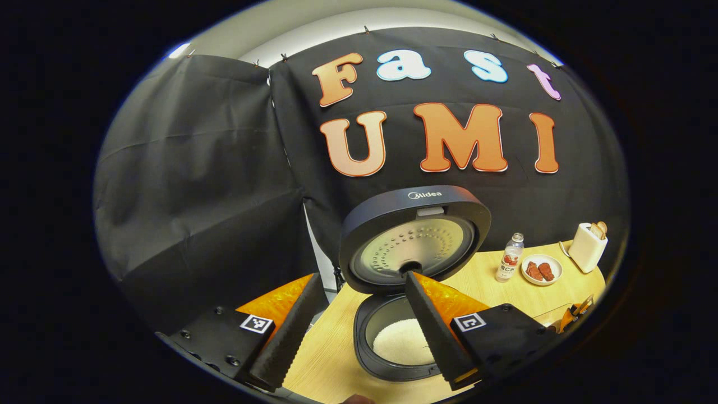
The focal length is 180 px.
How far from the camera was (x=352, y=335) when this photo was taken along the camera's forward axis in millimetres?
389

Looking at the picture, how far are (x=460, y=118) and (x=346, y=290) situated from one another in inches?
33.87

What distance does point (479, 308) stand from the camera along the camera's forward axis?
7.2cm

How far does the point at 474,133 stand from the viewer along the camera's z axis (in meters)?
0.523

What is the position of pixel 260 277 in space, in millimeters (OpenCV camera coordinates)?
(-453, 382, 673)

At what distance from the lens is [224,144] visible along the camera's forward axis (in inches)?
22.56

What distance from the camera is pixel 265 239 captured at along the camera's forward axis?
74.5 cm

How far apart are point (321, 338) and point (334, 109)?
41.94 inches

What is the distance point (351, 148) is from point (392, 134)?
8.56 inches

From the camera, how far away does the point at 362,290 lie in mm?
326

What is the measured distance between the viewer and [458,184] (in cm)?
62.9

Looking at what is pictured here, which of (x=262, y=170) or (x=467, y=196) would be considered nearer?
(x=467, y=196)

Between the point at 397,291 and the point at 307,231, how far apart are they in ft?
2.791

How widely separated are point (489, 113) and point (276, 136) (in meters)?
1.067

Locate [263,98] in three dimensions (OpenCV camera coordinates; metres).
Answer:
(-0.579, -0.732, 0.796)

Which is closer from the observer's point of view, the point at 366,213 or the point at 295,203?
the point at 366,213

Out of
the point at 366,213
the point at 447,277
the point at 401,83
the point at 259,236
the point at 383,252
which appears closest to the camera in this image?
the point at 366,213

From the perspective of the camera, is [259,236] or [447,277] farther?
[259,236]

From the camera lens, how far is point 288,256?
0.881 meters

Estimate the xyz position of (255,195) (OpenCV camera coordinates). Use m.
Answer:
(-0.475, -0.046, 0.725)

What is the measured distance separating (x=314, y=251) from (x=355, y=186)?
62.4 centimetres

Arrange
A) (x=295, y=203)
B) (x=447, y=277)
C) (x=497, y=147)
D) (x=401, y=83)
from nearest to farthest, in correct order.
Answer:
(x=447, y=277) < (x=497, y=147) < (x=401, y=83) < (x=295, y=203)

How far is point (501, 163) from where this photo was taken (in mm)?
505
